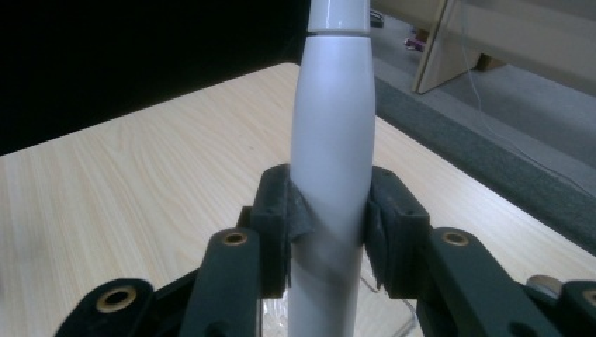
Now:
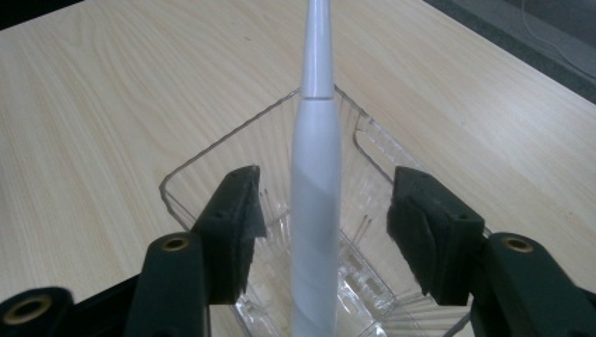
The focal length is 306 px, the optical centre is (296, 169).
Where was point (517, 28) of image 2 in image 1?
[479, 126]
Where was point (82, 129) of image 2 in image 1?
[118, 218]
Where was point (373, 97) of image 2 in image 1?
hidden
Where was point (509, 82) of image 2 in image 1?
[450, 185]
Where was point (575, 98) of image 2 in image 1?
[499, 199]
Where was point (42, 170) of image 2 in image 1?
[84, 251]
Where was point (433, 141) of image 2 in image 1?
hidden
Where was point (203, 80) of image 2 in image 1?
[216, 180]
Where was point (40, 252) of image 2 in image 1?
hidden
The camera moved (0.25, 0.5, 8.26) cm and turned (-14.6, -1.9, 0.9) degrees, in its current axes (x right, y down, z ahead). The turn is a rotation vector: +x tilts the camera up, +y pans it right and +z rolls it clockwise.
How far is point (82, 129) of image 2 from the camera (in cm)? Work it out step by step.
Match in image 1: (118, 218)
Lens distortion: small
With the camera's turn undone = (118, 218) rotated by (14.6, 1.9, -0.9) degrees = (133, 142)
Disparity in x = 133 - 82 = 51 px
Pixels from centre = 133 - 296 = -163 px
Depth = (focal length * move right - pixels from centre * move ahead) / disparity = (306 * 0.25 - (-163) * 8.26) / 51 = (76.5 - (-1346.38)) / 51 = 1422.88 / 51 = 27.9 cm
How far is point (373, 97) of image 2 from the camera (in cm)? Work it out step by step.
Match in image 1: hidden, so can't triangulate
Estimated depth ≈ 29.1 cm
